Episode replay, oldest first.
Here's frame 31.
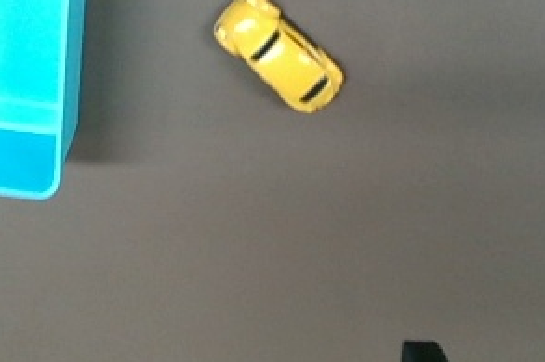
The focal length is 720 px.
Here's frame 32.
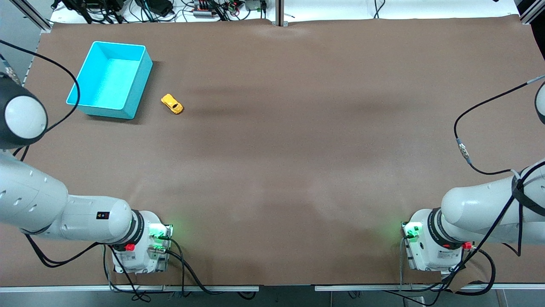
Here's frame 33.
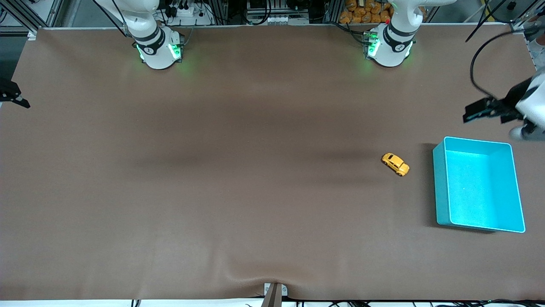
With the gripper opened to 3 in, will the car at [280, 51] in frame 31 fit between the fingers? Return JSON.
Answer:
{"estimate": true}
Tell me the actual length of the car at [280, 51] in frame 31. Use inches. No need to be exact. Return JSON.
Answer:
{"estimate_in": 4}
